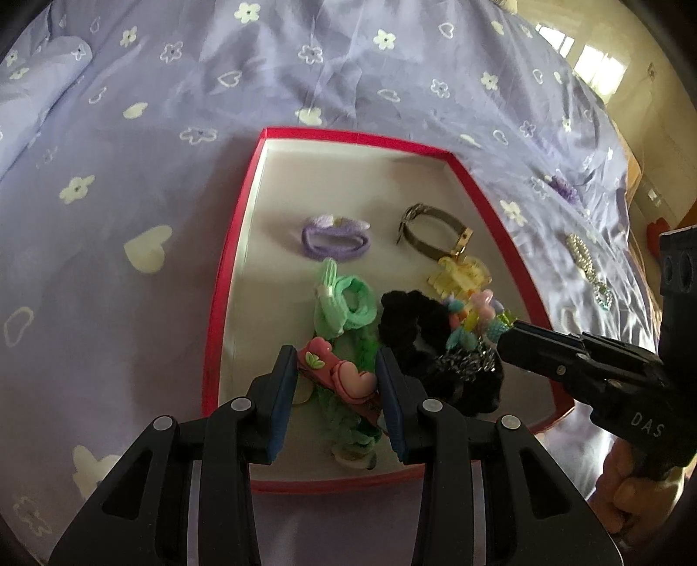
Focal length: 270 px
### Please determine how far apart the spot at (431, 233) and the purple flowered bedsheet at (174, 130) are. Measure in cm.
Roughly 28.6 centimetres.

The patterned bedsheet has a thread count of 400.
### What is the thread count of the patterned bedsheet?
The bedsheet has a thread count of 400.

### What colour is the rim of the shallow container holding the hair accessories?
The rim of the container is red.

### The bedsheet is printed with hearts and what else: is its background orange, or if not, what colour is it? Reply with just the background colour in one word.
Purple

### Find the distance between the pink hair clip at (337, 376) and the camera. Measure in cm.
Roughly 11.0 centimetres.

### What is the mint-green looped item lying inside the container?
A hair tie

